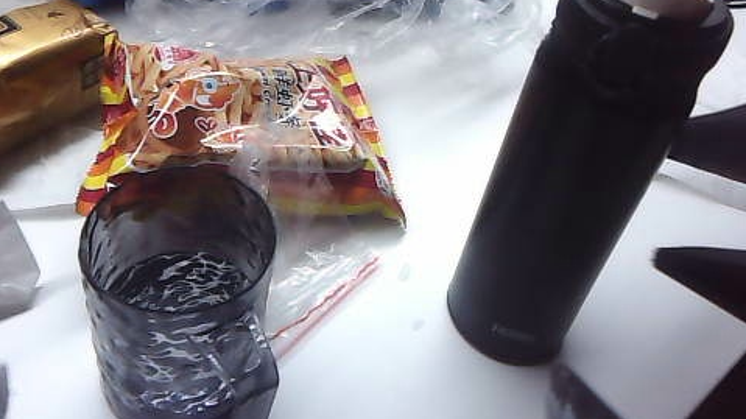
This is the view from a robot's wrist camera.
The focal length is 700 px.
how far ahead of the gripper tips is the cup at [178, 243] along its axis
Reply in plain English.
The fingertips would draw even with the cup at [178, 243] after a forward move of 19.4 cm.

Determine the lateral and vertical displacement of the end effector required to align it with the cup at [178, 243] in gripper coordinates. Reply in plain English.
The alignment correction needed for the cup at [178, 243] in the gripper's frame is 6.6 cm to the left and 13.8 cm down.

